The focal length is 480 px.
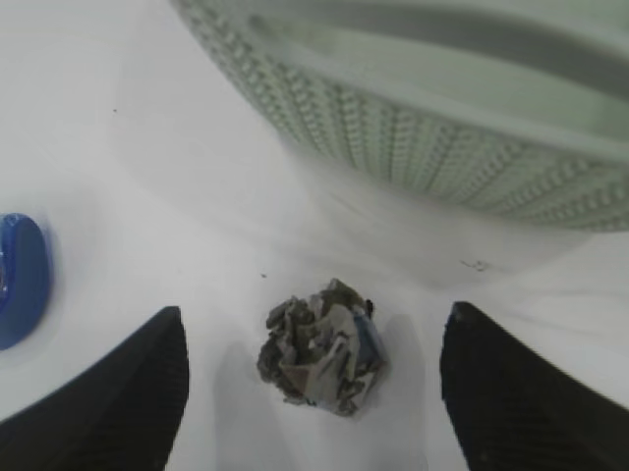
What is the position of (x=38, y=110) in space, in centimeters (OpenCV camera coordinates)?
(-9.8, -3.8, 17.1)

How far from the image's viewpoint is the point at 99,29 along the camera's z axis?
178 mm

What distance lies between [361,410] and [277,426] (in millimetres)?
24

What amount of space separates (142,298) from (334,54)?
0.102m

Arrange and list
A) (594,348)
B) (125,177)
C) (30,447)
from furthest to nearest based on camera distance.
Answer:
1. (125,177)
2. (594,348)
3. (30,447)

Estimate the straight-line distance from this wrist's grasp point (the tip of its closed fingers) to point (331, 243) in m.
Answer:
0.034

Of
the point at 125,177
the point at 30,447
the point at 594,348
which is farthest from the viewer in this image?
the point at 125,177

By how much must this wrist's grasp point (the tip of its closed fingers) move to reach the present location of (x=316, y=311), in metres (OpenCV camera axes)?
(0.001, 0.000, 0.007)

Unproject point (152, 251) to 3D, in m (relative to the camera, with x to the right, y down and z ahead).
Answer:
(-0.052, 0.011, 0.154)

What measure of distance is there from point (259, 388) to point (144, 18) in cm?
13.7

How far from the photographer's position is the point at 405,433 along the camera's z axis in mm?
134

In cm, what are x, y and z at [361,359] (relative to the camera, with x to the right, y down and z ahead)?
(1.2, 3.7, 12.7)

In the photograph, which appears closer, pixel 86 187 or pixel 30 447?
pixel 30 447

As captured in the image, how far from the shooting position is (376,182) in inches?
6.05

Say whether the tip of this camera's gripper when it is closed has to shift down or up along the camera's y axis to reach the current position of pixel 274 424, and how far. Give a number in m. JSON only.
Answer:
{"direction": "down", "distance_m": 0.033}

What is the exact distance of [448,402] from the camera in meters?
0.114

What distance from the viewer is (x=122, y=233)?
156 millimetres

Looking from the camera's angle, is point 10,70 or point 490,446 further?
point 10,70

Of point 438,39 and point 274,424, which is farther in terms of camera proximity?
point 438,39

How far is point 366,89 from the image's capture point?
0.078m

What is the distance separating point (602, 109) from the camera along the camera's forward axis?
0.151 m

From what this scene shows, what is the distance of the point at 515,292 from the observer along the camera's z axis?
141 millimetres

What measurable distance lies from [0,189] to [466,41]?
0.537 feet

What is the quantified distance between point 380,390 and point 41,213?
0.401ft

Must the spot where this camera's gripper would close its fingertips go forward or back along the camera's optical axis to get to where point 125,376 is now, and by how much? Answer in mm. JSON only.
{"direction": "back", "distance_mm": 36}

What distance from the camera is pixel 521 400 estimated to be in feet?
0.259

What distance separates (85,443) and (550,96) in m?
0.153
